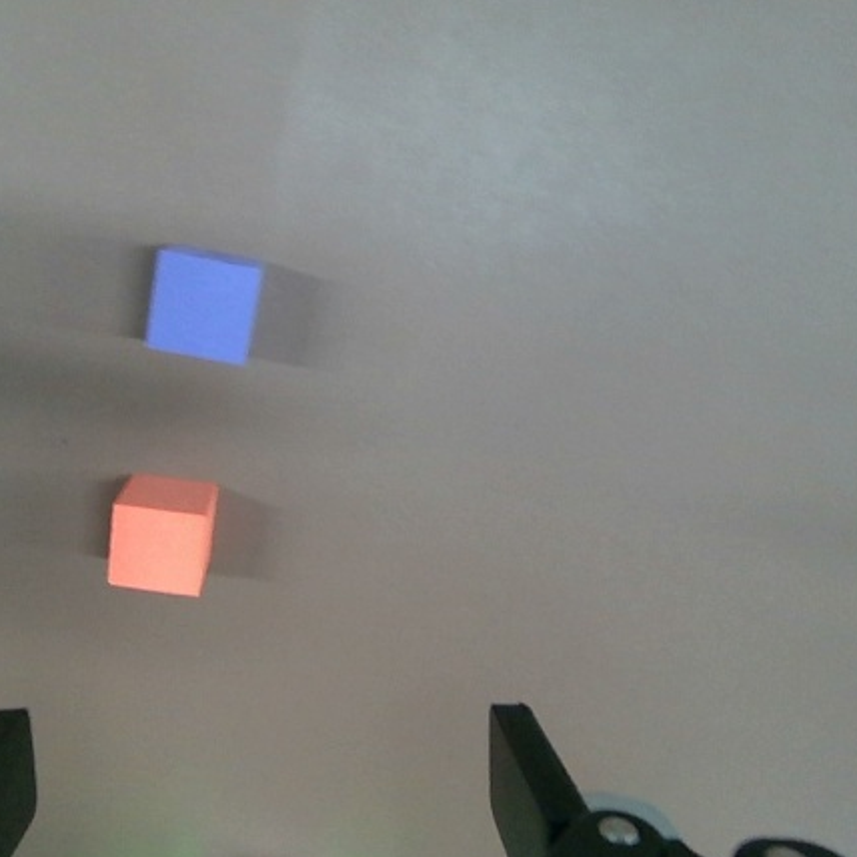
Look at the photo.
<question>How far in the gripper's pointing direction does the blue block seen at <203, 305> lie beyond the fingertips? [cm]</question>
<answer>31.4 centimetres</answer>
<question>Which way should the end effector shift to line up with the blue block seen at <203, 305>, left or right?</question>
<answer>left</answer>
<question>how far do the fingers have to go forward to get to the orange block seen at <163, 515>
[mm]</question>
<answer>348 millimetres</answer>
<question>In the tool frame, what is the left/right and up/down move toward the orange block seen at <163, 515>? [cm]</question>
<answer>8.5 centimetres to the left, 3.2 centimetres down</answer>
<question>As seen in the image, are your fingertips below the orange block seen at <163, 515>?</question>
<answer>yes</answer>
